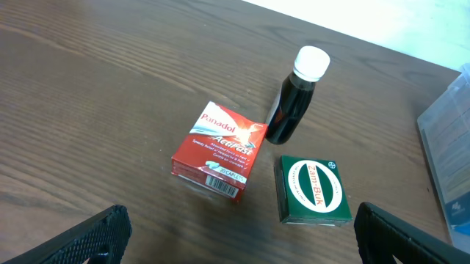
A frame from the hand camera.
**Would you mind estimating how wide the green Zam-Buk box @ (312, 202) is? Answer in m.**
It's about 0.065 m across.

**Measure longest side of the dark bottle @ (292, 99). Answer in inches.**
Somewhere around 4.5 in.

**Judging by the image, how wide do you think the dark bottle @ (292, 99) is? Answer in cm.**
3.3 cm, roughly.

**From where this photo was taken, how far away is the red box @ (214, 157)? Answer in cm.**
Around 22.3 cm.

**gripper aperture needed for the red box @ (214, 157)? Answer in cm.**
About 6.8 cm.

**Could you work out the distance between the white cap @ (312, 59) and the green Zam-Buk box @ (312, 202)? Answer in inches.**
About 5.2 in.

